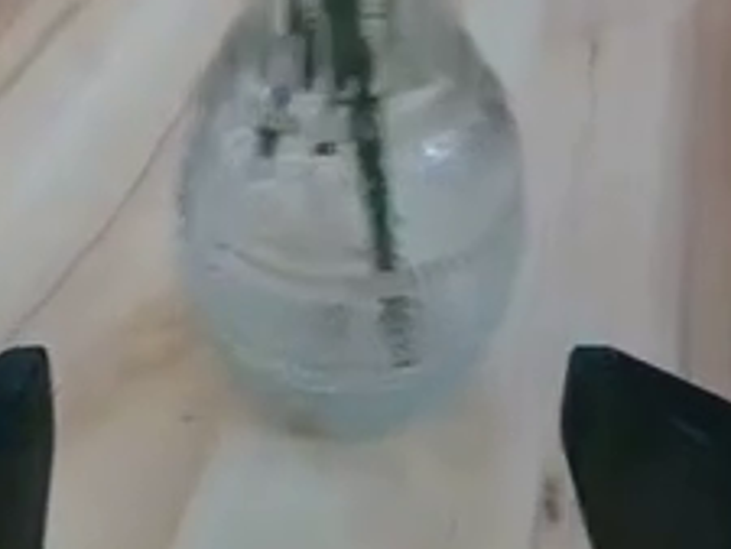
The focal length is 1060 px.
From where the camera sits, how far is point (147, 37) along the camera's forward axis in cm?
34.9

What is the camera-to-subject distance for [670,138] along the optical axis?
315mm

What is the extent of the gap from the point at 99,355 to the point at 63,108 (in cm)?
10.4

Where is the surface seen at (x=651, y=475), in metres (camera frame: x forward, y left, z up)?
(0.094, -0.024, -0.017)

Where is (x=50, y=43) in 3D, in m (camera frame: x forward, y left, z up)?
(0.347, 0.109, 0.079)

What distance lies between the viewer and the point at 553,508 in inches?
9.01

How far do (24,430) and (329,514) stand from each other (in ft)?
0.465

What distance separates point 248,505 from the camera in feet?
0.742

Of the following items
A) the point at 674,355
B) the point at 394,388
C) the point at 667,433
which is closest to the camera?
the point at 667,433

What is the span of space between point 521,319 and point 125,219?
0.359 feet

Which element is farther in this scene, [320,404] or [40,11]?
[40,11]

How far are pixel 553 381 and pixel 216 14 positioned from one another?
0.183 metres

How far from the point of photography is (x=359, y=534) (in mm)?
223

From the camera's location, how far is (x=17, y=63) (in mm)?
338

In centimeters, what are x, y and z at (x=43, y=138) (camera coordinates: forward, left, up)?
(31.2, 9.9, 4.2)

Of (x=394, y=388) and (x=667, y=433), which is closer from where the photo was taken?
(x=667, y=433)

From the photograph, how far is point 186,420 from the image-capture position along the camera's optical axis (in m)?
0.241

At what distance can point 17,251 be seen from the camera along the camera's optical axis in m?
0.278

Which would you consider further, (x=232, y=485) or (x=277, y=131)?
(x=232, y=485)

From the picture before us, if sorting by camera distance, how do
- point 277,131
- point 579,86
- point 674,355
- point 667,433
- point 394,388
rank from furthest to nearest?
point 579,86 → point 674,355 → point 394,388 → point 277,131 → point 667,433

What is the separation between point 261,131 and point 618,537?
0.113 meters

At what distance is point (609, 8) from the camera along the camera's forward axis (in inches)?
14.27

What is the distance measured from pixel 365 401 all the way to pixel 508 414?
0.120 feet
